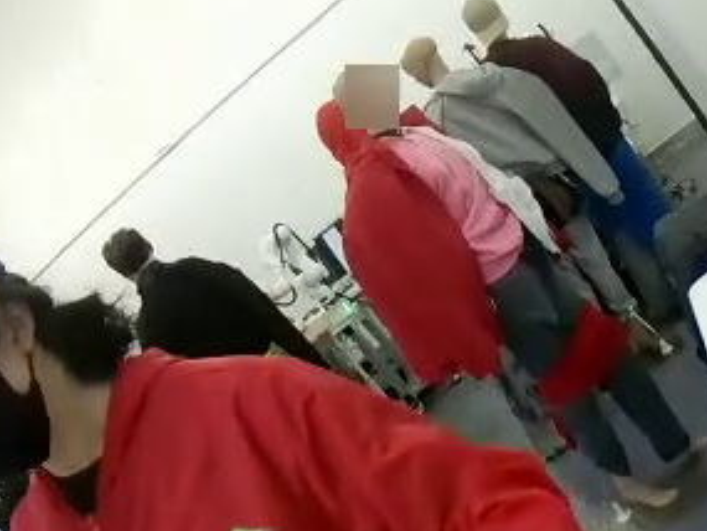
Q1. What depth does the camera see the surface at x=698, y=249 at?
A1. Roughly 7.5 ft

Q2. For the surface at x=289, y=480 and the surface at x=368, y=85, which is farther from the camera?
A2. The surface at x=368, y=85

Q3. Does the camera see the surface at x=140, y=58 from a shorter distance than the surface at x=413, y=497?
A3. Nope

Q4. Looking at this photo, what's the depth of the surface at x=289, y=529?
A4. Roughly 2.7 ft

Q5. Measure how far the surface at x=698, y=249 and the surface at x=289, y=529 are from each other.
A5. Roughly 5.9 ft

